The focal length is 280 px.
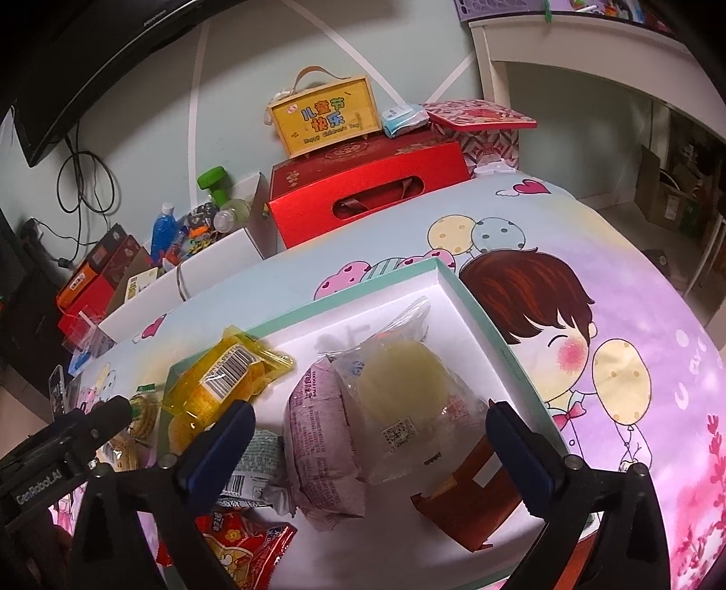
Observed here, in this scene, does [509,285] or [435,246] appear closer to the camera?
[509,285]

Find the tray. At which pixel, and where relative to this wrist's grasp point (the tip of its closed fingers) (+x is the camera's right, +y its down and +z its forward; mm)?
[490, 326], offset (81, -32, 46)

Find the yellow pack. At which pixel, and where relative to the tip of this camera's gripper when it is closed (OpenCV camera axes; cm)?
(222, 381), offset (-10.8, 0.8, 5.3)

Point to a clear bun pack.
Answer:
(399, 390)

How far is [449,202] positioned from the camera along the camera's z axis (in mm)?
317

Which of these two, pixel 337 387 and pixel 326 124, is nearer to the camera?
pixel 337 387

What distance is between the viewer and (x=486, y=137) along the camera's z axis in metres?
0.43

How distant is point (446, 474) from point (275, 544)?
0.12 m

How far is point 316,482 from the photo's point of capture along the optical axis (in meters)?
0.12

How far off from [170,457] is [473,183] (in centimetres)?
41.4

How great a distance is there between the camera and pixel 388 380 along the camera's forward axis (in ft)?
0.53

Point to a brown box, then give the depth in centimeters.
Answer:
(472,499), 11.2 centimeters

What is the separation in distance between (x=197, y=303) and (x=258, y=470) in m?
0.30

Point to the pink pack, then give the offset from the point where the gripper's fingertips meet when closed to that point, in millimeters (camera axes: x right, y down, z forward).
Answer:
(324,431), offset (-24, 23, 10)

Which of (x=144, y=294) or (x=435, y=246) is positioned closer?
(x=435, y=246)

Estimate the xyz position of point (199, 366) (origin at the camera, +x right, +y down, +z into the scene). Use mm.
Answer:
(-130, 36, 186)

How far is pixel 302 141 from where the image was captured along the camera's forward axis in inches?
18.12

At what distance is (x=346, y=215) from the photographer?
411 millimetres

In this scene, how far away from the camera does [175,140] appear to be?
0.43m

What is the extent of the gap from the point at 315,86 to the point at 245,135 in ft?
0.64

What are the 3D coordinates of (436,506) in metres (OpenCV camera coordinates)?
(0.036, 0.096, 0.118)

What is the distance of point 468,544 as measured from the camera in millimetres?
100
